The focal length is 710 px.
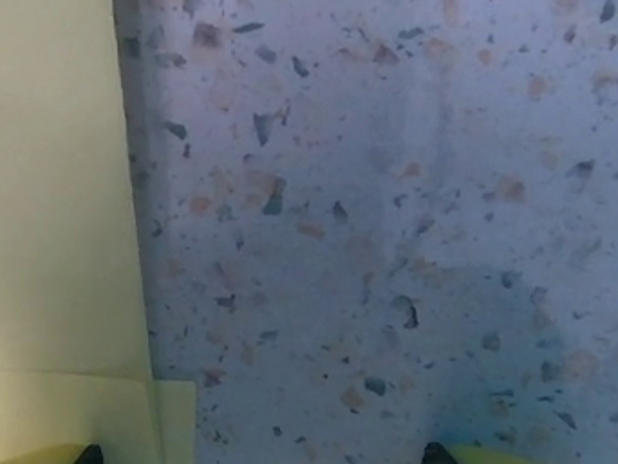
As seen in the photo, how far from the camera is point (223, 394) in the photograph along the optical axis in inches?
3.62

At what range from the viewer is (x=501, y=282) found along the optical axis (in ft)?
0.295

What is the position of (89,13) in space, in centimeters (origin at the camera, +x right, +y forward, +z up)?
(-2.6, 8.1, 2.6)

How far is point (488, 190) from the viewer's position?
0.087 meters

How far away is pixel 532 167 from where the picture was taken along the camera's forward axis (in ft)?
0.285

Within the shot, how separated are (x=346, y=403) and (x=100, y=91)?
0.164 feet

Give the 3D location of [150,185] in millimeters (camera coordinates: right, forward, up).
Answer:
(-19, 86, 6)

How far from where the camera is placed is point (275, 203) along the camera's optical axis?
87 mm

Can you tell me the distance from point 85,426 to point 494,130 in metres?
0.064

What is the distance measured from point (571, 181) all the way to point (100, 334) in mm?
61

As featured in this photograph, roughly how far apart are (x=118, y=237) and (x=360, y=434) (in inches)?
1.59

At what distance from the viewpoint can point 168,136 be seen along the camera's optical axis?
0.084 m

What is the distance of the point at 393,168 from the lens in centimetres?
8.6

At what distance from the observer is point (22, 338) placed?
0.088 meters

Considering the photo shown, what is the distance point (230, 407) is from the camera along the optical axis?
0.092 metres

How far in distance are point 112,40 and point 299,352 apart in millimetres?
45

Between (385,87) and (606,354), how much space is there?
0.145 ft

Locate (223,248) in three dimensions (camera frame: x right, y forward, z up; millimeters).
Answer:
(-11, 88, -2)
